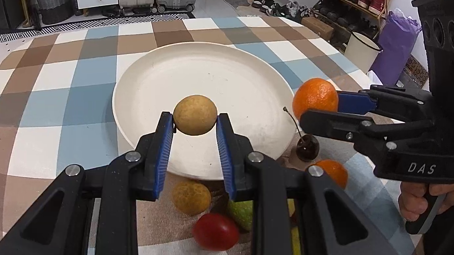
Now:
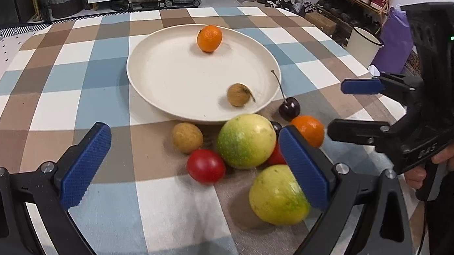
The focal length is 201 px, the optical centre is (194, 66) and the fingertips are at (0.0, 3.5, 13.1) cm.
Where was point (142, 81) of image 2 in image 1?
[132, 117]
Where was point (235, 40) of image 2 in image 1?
[241, 61]
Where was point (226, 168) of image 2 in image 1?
[239, 232]
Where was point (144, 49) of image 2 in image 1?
[134, 74]
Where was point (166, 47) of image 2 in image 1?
[160, 70]
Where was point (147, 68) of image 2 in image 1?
[138, 100]
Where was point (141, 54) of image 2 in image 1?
[131, 81]
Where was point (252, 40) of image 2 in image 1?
[260, 61]
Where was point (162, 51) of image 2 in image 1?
[156, 75]
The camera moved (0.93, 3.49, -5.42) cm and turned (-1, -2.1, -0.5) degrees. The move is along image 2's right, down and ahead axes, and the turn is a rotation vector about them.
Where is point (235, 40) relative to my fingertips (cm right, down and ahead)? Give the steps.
Match in image 1: (241, 61)
Lens distortion: small
Corrected for the turn = (241, 61) rotated by (1, 2.1, 0.5) degrees = (249, 58)
Disparity in y = 58 - 40 = 18 px
Pixels from centre = 58 - 66 = -8 px
Depth = (focal length × move down - pixels from centre × move ahead) / disparity = (201 × 3.49 - (-8) × (-5.42)) / 18 = (701.49 - 43.36) / 18 = 658.13 / 18 = 36.6 cm
Right of the camera ≈ 7.7 cm
Down from the camera ≈ -4.8 cm
From the fingertips = (right, down, depth) - fingertips = (7.7, -4.8, 36.6) - (0.0, 3.5, 13.1) = (7.7, -8.3, 23.5) cm
Between the fingers? no
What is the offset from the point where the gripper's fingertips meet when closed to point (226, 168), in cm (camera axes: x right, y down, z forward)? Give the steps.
Match in image 1: (239, 232)
Lens distortion: too large to triangulate
Depth ≈ 19.0 cm
Right of the camera ≈ 3.3 cm
Down from the camera ≈ 10.7 cm
From the fingertips = (right, down, depth) - fingertips = (3.3, 10.7, 19.0) - (0.0, 3.5, 13.1) = (3.3, 7.2, 5.9) cm
Between the fingers? no
